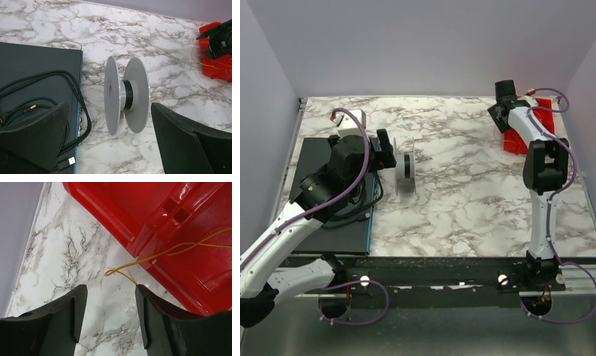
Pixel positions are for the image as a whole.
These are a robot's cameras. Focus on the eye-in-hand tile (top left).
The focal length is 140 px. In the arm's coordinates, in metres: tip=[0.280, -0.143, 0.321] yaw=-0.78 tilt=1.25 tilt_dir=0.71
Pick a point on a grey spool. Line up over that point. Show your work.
Grey spool: at (127, 96)
Spot straight below the gripper: (90, 130)
Offset right in the picture ~ 0.073 m
Offset up in the picture ~ 0.070 m
Picture right, in the arm's axes = (cos(yaw), sin(yaw)) = (cos(-0.78), sin(-0.78)) = (0.711, -0.703)
Picture up, in the arm's axes = (-sin(yaw), cos(yaw)) = (0.703, 0.711)
Move = offset right * picture right + offset up * picture up = 0.073 * (0.711, -0.703) + 0.070 * (0.703, 0.711) = (0.101, -0.002) m
Target = tip + move = (0.280, -0.143) + (0.101, -0.002) = (0.381, -0.145) m
Length of the move = sqrt(0.101**2 + (-0.002)**2) = 0.101 m
Lined up before the move (within 0.02 m)? 0.101 >= 0.02, so no
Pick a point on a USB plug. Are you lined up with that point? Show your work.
USB plug: at (67, 163)
Spot straight below the gripper: (90, 130)
Offset right in the picture ~ -0.056 m
Offset up in the picture ~ -0.082 m
Picture right, in the arm's axes = (cos(yaw), sin(yaw)) = (cos(-0.78), sin(-0.78)) = (0.711, -0.703)
Picture up, in the arm's axes = (-sin(yaw), cos(yaw)) = (0.703, 0.711)
Move = offset right * picture right + offset up * picture up = -0.056 * (0.711, -0.703) + (-0.082) * (0.703, 0.711) = (-0.097, -0.019) m
Target = tip + move = (0.280, -0.143) + (-0.097, -0.019) = (0.183, -0.162) m
Length of the move = sqrt((-0.097)**2 + (-0.019)**2) = 0.099 m
Lined up (within 0.02 m)? 0.099 >= 0.02, so no
